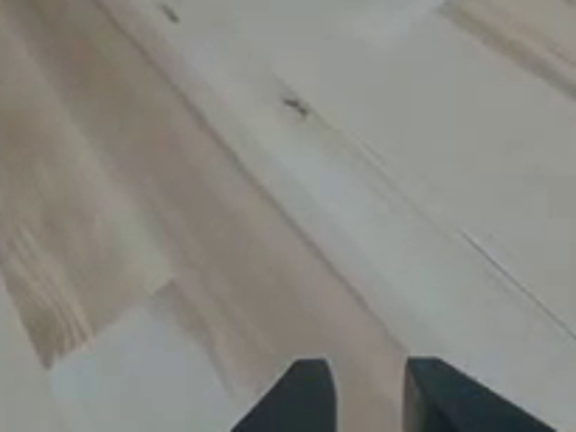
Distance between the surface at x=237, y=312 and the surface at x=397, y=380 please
49 millimeters
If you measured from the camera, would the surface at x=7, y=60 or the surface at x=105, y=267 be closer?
the surface at x=105, y=267
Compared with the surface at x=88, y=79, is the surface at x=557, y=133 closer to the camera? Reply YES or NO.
YES
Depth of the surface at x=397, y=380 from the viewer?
211 millimeters
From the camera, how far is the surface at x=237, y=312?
237 millimeters
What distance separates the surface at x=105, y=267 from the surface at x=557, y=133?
131 millimeters
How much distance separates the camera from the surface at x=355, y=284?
231 millimeters
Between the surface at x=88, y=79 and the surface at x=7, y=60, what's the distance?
45 millimeters
